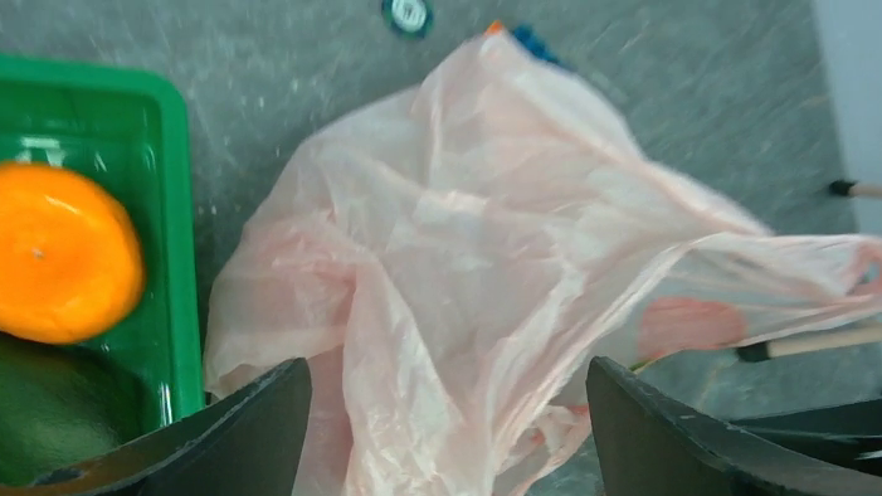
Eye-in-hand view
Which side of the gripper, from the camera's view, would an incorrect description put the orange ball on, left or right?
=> Right.
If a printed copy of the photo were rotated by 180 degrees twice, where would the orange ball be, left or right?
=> Left.
